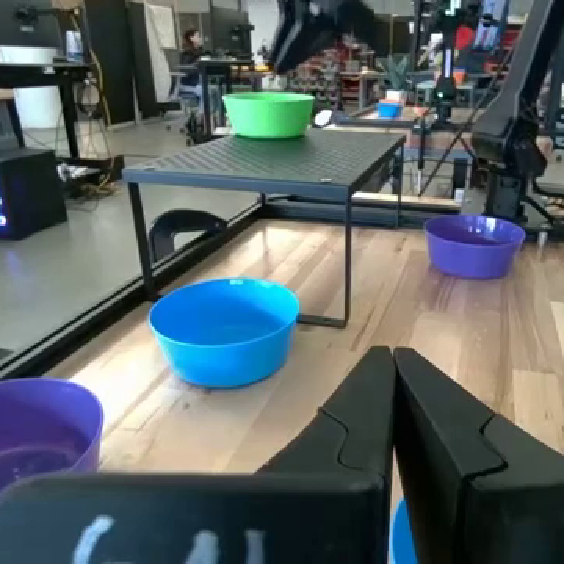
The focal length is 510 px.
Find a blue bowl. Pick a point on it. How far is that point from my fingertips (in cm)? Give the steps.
Where the fingertips would meet: at (400, 375), depth ≈ 11.0 cm
Blue bowl: at (221, 320), depth ≈ 46.0 cm
Ahead = object depth − fingertip depth = 46.0 − 11.0 = 35.0 cm
Right of the fingertips ≈ -12.9 cm
Down from the fingertips ≈ 1.1 cm
Distance = √(ahead² + right² + down²) = √(35.0² + (-12.9)² + 1.1²) = 37.3 cm
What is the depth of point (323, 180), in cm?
43.2
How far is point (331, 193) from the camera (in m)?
0.43
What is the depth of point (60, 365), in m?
0.41
